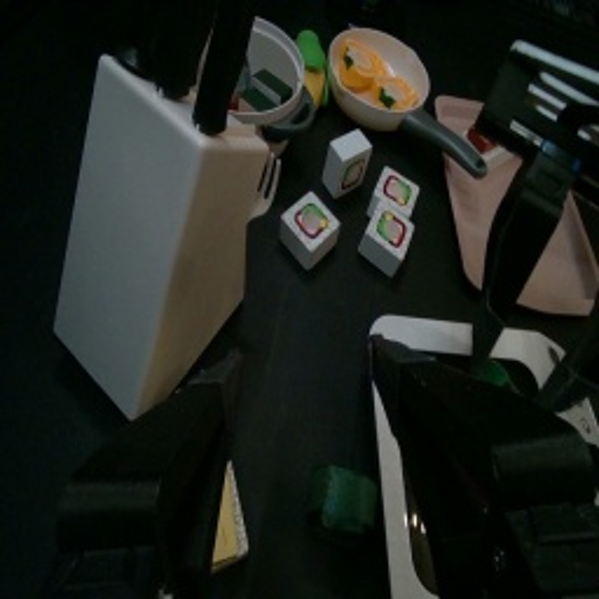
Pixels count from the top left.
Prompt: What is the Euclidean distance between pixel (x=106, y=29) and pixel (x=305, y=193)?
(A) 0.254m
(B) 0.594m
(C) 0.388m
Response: (A) 0.254m

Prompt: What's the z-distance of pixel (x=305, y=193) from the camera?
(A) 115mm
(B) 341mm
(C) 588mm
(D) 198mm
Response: (B) 341mm

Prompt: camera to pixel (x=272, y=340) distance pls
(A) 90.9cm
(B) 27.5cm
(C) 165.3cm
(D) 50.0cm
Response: (B) 27.5cm

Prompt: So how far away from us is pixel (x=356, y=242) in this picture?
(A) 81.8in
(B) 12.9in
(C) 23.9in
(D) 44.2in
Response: (B) 12.9in

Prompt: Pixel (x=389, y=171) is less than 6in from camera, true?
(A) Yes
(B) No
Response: (B) No

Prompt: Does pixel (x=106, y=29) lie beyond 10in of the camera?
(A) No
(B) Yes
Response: (B) Yes

